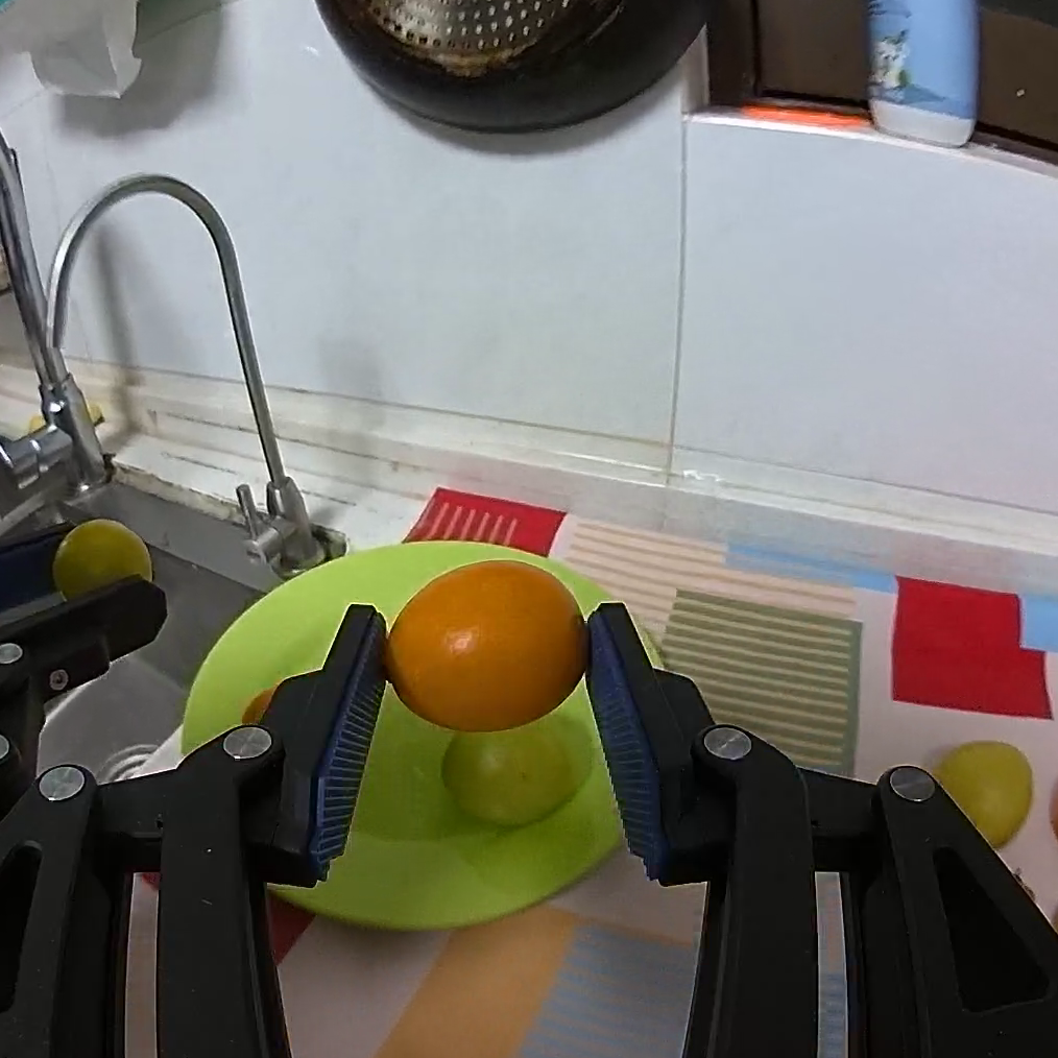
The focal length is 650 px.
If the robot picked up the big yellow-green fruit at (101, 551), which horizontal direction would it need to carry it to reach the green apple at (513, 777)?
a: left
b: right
b
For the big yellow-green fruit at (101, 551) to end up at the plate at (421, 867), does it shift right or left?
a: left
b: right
b
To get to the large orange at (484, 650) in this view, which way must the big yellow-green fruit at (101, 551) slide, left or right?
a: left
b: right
b
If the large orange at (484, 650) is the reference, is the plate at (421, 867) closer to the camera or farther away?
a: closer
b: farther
b
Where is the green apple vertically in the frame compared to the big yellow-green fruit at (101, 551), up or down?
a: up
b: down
b
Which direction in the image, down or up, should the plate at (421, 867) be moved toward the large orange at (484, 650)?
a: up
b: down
a
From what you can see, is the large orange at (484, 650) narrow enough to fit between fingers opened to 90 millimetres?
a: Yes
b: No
a
